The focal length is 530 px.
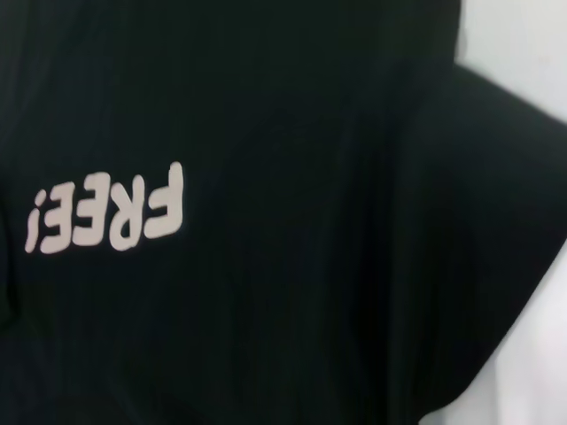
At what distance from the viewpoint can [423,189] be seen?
245 mm

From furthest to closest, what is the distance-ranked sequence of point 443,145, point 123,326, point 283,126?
point 123,326
point 283,126
point 443,145

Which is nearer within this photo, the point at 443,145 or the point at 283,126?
the point at 443,145

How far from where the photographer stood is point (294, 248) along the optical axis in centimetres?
28.0

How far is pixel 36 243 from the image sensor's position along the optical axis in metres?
0.420

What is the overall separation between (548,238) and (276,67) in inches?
7.00

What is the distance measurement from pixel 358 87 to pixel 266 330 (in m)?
0.136

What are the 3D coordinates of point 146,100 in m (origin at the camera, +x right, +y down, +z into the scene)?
(-0.100, -0.080, 0.380)

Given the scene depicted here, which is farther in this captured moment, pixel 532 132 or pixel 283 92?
pixel 283 92

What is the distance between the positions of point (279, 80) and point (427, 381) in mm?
182

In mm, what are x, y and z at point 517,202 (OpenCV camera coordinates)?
(93, -5, 221)

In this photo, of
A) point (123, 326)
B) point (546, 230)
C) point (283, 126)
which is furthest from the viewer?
point (123, 326)

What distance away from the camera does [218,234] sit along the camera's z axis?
314 mm

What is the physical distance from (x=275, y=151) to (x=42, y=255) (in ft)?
0.724

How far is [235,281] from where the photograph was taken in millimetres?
298

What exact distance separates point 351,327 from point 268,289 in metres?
0.052

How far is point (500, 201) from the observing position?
0.225 metres

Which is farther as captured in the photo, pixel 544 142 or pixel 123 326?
pixel 123 326

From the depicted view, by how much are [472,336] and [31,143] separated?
391 mm

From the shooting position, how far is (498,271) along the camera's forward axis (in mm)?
221

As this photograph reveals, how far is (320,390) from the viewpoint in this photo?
0.255 m

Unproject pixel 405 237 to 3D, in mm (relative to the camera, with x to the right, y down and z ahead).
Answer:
(53, 11, 245)

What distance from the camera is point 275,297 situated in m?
0.281
